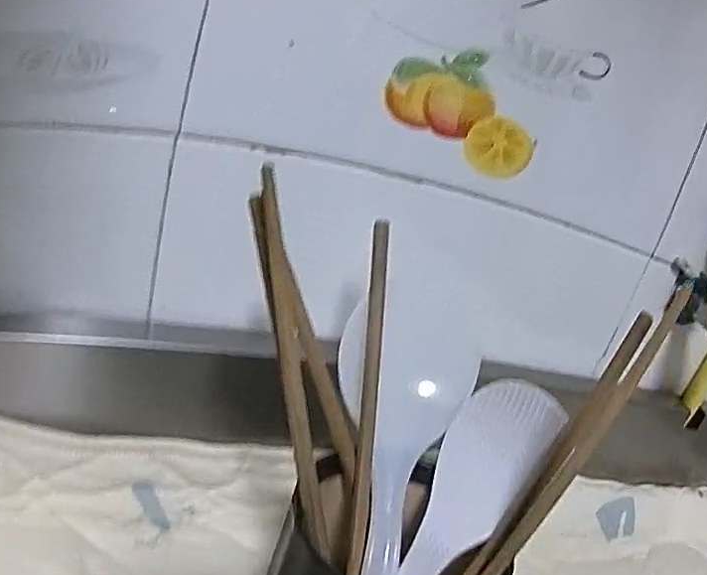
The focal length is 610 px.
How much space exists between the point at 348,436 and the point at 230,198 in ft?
0.461

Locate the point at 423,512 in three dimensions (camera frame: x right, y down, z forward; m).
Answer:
(0.036, 0.111, 0.289)

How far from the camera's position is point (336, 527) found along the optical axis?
266 mm

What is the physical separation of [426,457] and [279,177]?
16.5cm

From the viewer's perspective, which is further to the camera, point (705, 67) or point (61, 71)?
point (705, 67)

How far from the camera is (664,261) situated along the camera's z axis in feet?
1.390

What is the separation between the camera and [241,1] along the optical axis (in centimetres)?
27.9

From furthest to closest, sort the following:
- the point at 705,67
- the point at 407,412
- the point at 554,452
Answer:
the point at 705,67 > the point at 407,412 > the point at 554,452

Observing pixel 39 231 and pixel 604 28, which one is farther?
pixel 604 28

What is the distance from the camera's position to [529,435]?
0.276 m

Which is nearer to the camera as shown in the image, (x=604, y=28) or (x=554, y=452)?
(x=554, y=452)

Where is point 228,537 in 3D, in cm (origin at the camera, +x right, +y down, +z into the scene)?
(-7.6, 14.9, 34.2)

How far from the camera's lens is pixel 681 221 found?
1.346 feet

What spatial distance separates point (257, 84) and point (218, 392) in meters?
0.171

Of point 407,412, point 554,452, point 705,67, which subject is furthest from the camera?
point 705,67

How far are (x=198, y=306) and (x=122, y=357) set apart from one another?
5.3cm

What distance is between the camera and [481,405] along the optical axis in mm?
298

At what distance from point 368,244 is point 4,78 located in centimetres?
22.0

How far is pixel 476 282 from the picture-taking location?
0.389 meters

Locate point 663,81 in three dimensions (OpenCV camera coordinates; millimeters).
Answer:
(202, -149, 356)

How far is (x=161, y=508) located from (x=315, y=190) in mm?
208

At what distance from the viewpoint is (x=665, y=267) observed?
0.427m

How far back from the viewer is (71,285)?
0.316m
